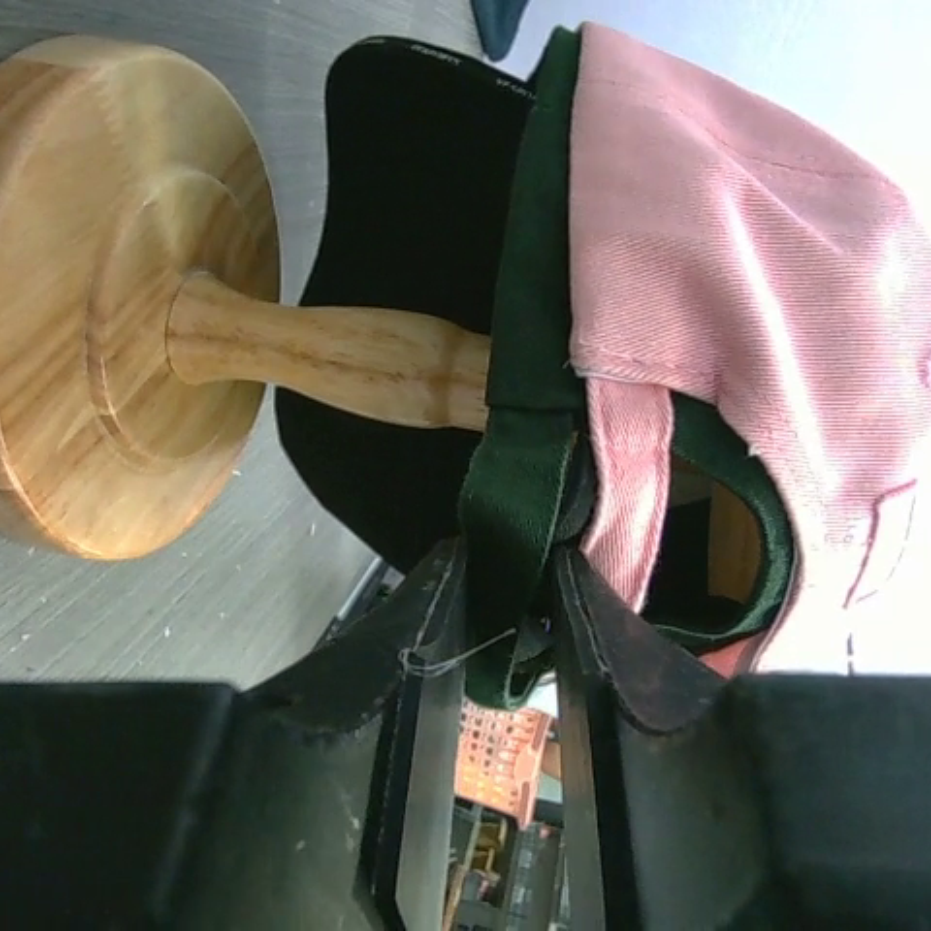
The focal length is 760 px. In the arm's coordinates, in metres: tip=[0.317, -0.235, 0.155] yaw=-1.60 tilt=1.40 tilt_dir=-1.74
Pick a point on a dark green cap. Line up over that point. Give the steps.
Dark green cap: pixel (530, 253)
Going straight down, the gripper lands at: (508, 554)
Error right in the image ≈ 0.056 m
Error up in the image ≈ 0.027 m
Image right, in the arm's axes = (cos(yaw), sin(yaw)) = (cos(-1.60), sin(-1.60)) = (-0.029, -1.000)
Image up, in the arm's axes = (-sin(yaw), cos(yaw)) = (1.000, -0.029)
Move = error right × image right + error up × image up = 0.056 × (-0.029, -1.000) + 0.027 × (1.000, -0.029) = (0.025, -0.057) m
New position = tip + move = (0.317, -0.235) + (0.025, -0.057) = (0.342, -0.292) m
Distance to move = √(0.025² + (-0.057)²) = 0.062 m
Lined up before the move (within 0.02 m)? 0.062 ≥ 0.02, so no
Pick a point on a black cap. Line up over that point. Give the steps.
Black cap: pixel (394, 214)
Going straight down, the gripper lands at: (508, 554)
Error right in the image ≈ 0.119 m, after correcting for the viewing angle (in raw pixels, the point is left of the landing spot)
Error up in the image ≈ -0.024 m, after correcting for the viewing angle (in raw pixels, the point is above the landing spot)
Image right, in the arm's axes = (cos(yaw), sin(yaw)) = (cos(-1.60), sin(-1.60)) = (-0.029, -1.000)
Image up, in the arm's axes = (-sin(yaw), cos(yaw)) = (1.000, -0.029)
Move = error right × image right + error up × image up = 0.119 × (-0.029, -1.000) + (-0.024) × (1.000, -0.029) = (-0.027, -0.118) m
New position = tip + move = (0.317, -0.235) + (-0.027, -0.118) = (0.290, -0.353) m
Distance to move = √((-0.027)² + (-0.118)²) = 0.121 m
Lined up before the move (within 0.02 m)? 0.121 ≥ 0.02, so no
